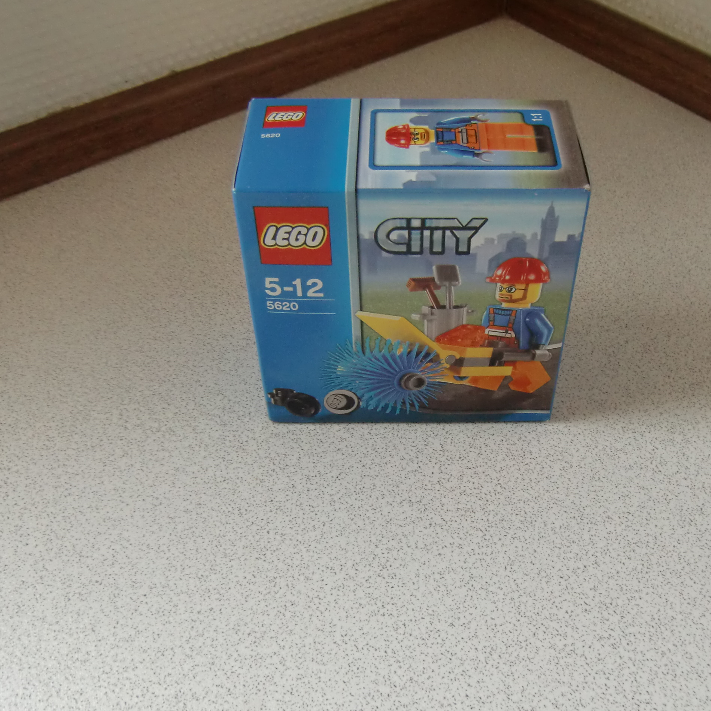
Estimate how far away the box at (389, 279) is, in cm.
26.5
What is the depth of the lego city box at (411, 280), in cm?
26.5
